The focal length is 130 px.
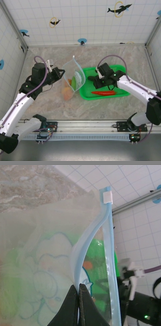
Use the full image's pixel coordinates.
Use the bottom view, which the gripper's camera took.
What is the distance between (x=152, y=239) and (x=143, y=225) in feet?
0.33

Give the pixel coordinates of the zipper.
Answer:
[109,252]

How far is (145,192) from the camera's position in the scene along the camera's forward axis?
798 millimetres

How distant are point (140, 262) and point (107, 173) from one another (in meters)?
0.52

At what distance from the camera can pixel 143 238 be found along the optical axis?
2.635 ft

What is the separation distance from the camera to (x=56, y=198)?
20.03 inches

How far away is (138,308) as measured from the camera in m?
0.27

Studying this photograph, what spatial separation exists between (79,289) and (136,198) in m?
0.90

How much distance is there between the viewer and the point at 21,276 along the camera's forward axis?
0.29m

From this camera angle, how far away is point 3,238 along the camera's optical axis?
1.035ft

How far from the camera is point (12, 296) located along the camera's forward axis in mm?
272

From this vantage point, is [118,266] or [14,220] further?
[14,220]

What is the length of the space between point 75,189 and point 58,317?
0.65 m

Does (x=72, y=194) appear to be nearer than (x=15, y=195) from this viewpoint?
No

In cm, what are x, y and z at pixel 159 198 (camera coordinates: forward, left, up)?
(78.3, -46.7, 27.9)

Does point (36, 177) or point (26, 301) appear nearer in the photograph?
point (26, 301)

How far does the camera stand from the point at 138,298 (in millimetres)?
278

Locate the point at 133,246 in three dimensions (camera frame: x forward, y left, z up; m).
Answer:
(0.833, -0.331, -0.003)
